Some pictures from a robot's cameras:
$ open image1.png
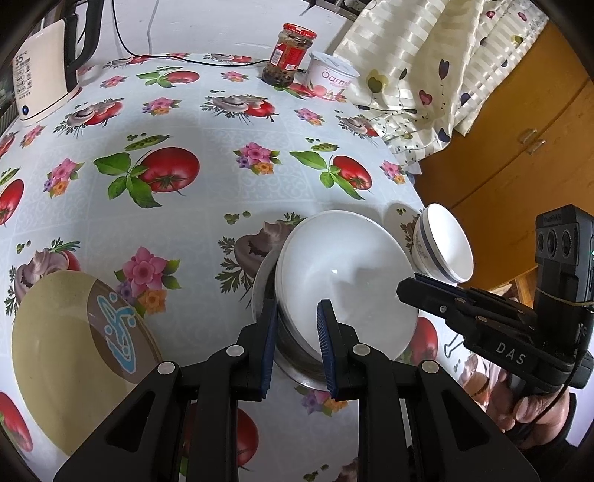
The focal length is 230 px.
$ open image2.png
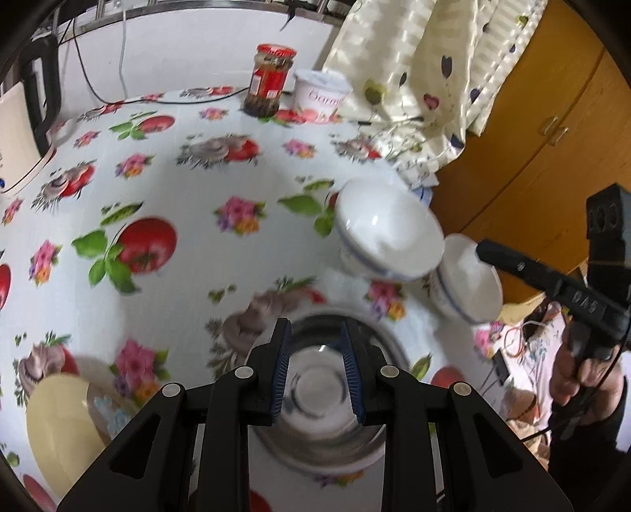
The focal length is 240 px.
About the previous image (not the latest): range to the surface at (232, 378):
6.8 cm
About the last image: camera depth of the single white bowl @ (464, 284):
27.0 cm
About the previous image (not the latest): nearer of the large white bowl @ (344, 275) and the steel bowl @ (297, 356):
the steel bowl
